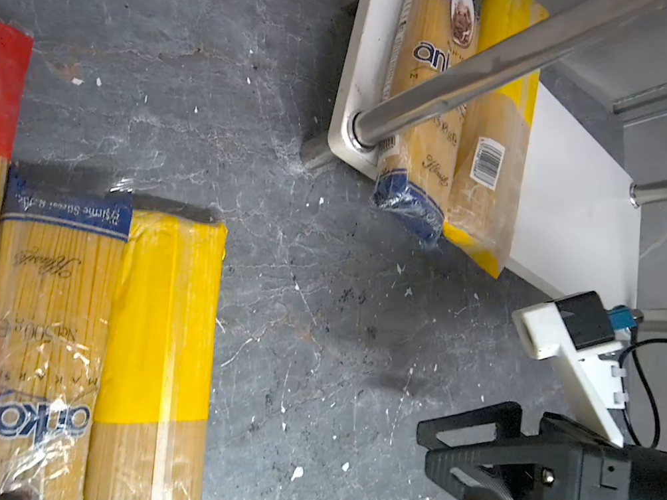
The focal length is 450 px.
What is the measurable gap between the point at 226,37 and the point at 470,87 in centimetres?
19.5

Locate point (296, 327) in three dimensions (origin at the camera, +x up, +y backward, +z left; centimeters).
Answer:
(-6.1, -37.4, 3.3)

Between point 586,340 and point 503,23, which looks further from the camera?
point 503,23

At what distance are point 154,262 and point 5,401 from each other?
4.38 inches

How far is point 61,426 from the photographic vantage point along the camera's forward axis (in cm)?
22.0

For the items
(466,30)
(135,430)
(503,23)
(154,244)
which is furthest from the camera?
(503,23)

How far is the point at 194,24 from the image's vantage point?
340 millimetres

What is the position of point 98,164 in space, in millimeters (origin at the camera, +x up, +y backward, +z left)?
(55, -280, 160)

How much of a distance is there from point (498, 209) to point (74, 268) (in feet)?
1.085

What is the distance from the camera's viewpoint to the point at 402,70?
1.179ft

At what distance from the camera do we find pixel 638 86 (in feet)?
2.782

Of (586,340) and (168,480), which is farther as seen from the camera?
(586,340)

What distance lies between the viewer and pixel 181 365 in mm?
275

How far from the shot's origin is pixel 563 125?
22.42 inches

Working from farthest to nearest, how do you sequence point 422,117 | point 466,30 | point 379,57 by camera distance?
point 466,30 > point 379,57 > point 422,117

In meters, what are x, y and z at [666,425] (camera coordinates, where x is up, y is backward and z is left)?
(-0.254, -0.792, -0.494)

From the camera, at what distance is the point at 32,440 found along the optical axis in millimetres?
210

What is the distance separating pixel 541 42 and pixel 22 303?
301 millimetres

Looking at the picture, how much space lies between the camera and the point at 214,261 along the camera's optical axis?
0.304 m

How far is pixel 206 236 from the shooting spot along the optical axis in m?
0.302

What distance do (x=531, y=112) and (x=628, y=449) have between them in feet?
0.906

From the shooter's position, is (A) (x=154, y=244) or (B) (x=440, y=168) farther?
(B) (x=440, y=168)

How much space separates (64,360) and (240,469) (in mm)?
161
